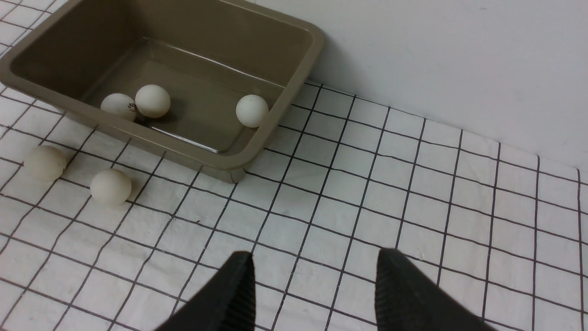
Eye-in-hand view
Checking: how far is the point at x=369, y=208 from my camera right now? around 47.2 cm
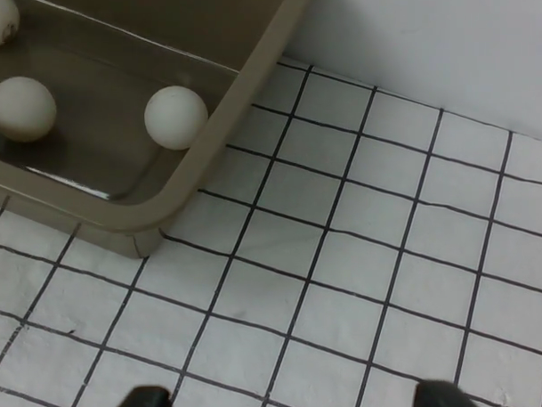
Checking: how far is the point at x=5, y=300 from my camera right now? around 46.1 cm
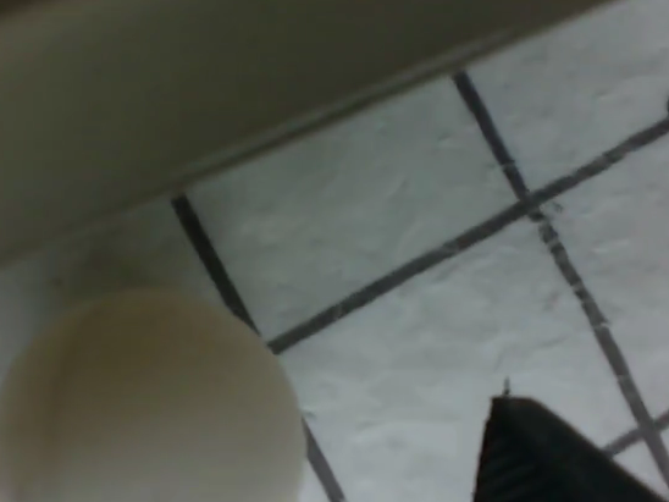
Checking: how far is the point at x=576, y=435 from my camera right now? around 11.0 cm
